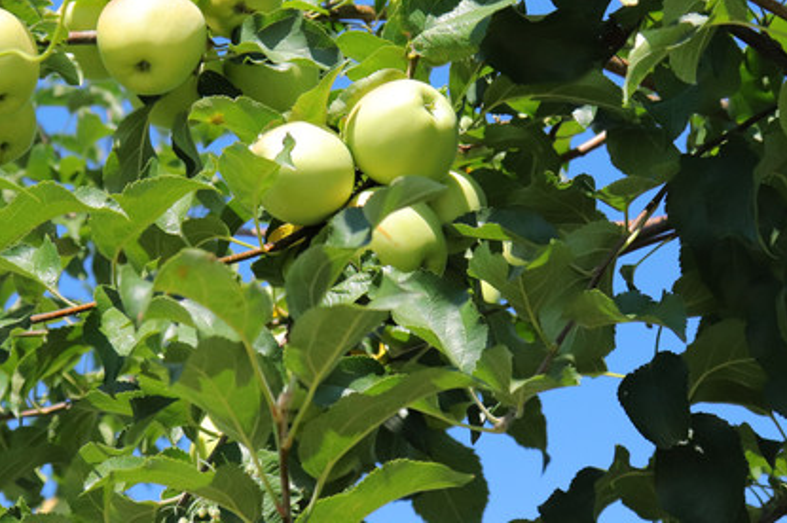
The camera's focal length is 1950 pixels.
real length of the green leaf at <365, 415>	8.9 centimetres
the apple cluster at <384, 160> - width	13.7 centimetres
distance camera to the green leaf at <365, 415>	102.5 centimetres
